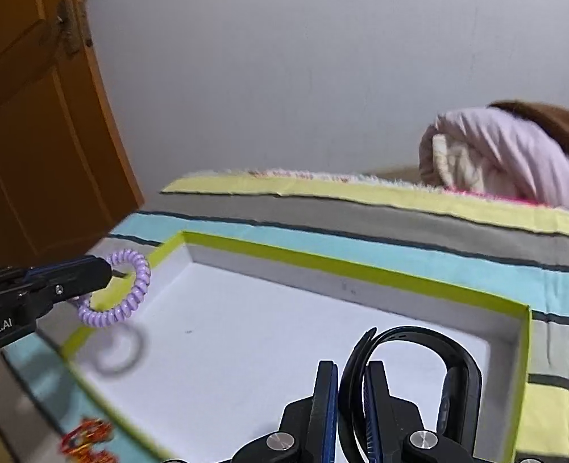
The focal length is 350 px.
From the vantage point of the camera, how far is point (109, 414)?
196 mm

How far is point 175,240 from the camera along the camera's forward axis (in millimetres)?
301

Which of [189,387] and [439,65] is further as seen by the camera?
[439,65]

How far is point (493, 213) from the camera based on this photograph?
28.4 centimetres

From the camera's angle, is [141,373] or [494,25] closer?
[141,373]

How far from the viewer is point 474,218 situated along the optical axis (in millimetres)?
283

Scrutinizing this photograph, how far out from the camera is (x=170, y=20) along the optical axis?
41.46 inches

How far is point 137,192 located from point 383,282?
39.23 inches

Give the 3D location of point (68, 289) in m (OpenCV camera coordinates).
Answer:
(-0.125, 0.027, 0.171)

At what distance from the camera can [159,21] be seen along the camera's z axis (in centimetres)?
105.4

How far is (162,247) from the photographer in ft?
0.952

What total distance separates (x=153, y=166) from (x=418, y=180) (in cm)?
109.8

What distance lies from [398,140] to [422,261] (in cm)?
113.5

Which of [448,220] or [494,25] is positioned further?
[494,25]

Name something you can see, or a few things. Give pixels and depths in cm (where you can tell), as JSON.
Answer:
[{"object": "wooden door", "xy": [20, 74]}, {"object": "black wristband", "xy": [458, 370], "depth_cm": 10.5}, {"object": "hair tie", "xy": [123, 296]}]

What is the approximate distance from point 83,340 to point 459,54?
134.8 centimetres

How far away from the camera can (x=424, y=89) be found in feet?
3.758

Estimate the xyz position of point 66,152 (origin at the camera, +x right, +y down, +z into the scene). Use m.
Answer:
(-0.716, -0.280, 0.960)
